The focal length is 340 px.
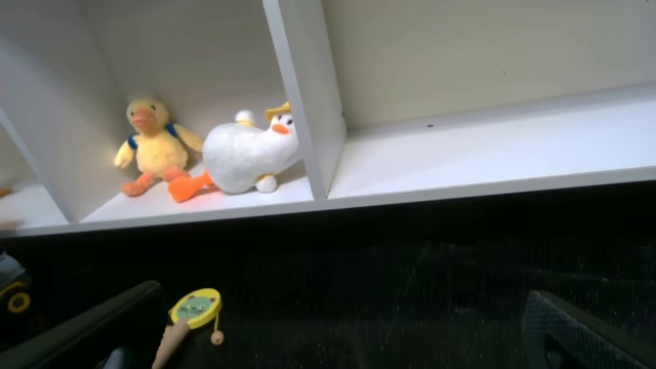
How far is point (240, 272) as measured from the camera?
0.367m

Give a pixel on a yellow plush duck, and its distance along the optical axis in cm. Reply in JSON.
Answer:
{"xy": [152, 144], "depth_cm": 42.2}

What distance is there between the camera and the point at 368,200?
312 millimetres

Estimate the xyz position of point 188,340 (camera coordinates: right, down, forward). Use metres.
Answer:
(-0.128, 0.140, 0.304)

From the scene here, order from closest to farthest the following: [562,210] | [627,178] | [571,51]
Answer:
[627,178] < [562,210] < [571,51]

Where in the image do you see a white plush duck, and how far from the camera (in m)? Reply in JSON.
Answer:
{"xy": [249, 154], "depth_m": 0.338}

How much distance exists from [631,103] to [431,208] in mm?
256

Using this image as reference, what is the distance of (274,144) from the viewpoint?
0.337 metres

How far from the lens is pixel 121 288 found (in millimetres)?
389

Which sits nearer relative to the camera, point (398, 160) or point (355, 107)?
point (398, 160)

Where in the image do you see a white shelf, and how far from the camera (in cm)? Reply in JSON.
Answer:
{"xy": [492, 144], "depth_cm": 35.6}

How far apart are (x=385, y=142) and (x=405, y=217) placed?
0.096 metres

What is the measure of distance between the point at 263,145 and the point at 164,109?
0.191 metres

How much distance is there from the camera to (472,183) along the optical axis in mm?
295

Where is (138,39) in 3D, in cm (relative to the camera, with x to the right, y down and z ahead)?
(-24.5, -19.2, 42.9)

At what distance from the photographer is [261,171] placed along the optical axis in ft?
1.139

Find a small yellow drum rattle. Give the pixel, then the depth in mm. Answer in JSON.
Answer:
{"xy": [192, 315], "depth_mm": 320}

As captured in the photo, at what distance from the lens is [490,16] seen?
0.399 m

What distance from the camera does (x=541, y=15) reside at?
1.290 feet

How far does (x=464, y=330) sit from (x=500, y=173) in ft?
0.460

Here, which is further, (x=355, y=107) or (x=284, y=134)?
(x=355, y=107)

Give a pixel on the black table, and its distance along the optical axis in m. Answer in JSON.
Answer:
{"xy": [462, 255], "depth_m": 0.319}
